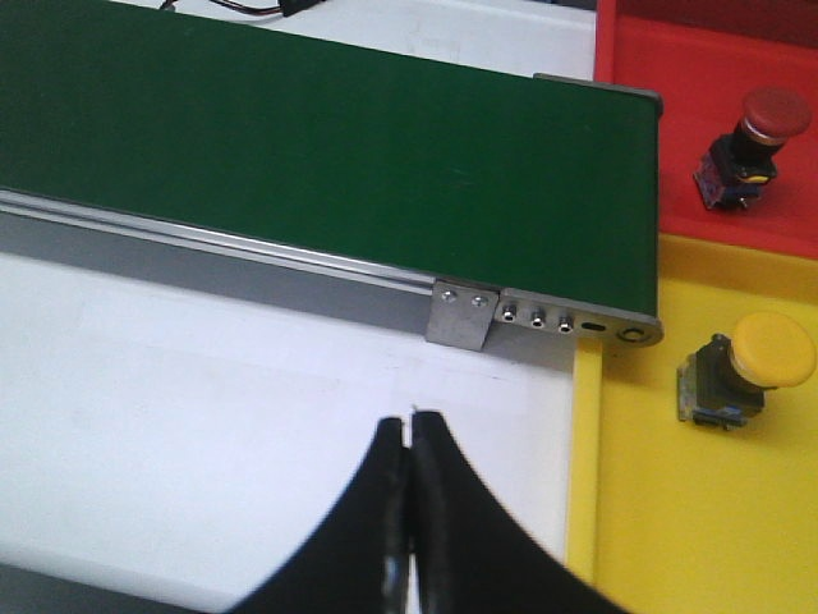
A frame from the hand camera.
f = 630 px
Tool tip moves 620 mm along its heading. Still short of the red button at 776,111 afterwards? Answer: No
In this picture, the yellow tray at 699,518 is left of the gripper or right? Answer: Right
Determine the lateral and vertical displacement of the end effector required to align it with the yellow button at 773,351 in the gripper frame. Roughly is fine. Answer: 17 cm to the right; 6 cm down
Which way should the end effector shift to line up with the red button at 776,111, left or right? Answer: Right
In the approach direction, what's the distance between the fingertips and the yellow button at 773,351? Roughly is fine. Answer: Roughly 17 cm
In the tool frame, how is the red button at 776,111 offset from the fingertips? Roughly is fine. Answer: 21 cm to the right; 4 cm up; 28 cm forward
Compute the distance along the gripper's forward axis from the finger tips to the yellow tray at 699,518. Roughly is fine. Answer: Roughly 17 cm
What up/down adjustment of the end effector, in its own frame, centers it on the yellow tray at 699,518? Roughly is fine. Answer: 15 cm down
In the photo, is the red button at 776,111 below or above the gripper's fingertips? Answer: Above
